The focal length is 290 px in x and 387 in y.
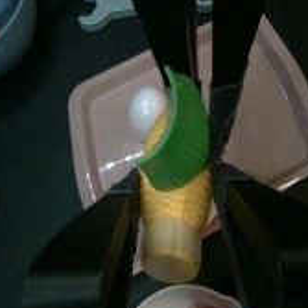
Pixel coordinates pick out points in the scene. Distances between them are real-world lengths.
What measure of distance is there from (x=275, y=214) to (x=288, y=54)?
21.3cm

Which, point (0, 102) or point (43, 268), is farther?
point (0, 102)

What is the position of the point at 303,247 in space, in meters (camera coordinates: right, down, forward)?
(0.038, 0.018, 0.073)

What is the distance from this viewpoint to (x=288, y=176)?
0.768 ft

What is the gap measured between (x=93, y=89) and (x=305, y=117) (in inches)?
7.60

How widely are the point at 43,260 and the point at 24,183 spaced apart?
0.657 feet

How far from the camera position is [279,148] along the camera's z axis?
245 mm

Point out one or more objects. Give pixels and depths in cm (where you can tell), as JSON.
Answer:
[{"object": "pink tray", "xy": [285, 117], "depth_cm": 25.3}, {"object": "husk", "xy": [185, 135]}, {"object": "white wrench", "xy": [109, 9], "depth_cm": 30.0}, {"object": "white egg", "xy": [150, 113], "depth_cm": 23.6}, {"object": "pale cob", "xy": [174, 227], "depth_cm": 11.2}]

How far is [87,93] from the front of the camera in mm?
270

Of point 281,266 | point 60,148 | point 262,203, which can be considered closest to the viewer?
point 281,266

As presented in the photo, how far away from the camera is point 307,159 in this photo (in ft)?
0.778

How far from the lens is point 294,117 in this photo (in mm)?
251

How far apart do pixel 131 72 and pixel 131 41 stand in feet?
0.112

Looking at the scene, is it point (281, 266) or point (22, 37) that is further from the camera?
point (22, 37)

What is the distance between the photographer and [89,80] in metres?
0.274

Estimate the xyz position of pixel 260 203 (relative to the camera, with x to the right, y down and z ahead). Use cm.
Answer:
(3.6, 1.2, 9.5)

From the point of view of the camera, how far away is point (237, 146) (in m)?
0.249

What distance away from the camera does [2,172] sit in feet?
0.867
